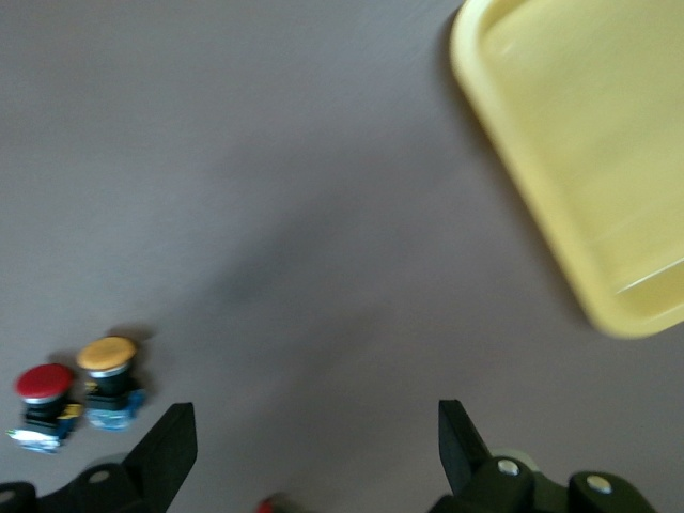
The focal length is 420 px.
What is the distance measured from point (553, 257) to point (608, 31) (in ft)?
0.492

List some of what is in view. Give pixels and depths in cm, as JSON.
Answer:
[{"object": "red-capped button", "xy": [44, 390], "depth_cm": 34.7}, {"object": "yellow tray", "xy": [577, 118], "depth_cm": 27.3}, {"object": "yellow-capped button", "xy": [108, 364], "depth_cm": 33.4}]

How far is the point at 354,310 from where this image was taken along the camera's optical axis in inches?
13.15

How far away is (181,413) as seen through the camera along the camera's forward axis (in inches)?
5.44

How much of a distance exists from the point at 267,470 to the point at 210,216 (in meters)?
0.257

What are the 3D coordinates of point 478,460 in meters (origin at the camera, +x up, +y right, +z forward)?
(-0.055, 0.037, 0.113)

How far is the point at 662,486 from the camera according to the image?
1.249 ft

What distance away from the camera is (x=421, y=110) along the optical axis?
0.908ft

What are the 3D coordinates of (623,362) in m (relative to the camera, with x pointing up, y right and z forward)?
(-0.086, 0.229, 0.337)

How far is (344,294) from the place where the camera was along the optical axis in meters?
0.330

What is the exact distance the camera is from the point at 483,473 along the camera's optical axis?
0.102m

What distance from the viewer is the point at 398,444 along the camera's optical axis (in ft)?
1.249

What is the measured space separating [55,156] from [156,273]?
0.111 m

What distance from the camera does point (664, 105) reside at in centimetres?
26.7

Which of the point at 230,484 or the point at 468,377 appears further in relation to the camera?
the point at 230,484

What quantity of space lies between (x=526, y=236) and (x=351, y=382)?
0.186m

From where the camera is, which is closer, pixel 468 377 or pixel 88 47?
pixel 88 47

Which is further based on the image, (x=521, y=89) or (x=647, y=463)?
(x=647, y=463)
